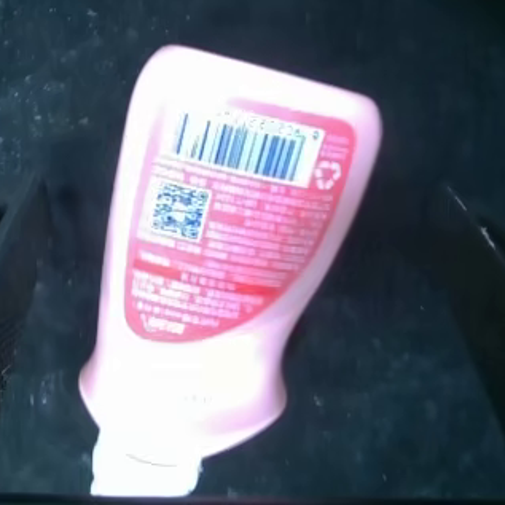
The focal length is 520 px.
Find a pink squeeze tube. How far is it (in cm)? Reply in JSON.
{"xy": [250, 147], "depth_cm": 10.2}
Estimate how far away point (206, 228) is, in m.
0.105
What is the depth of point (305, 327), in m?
0.145
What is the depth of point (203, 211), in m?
0.104
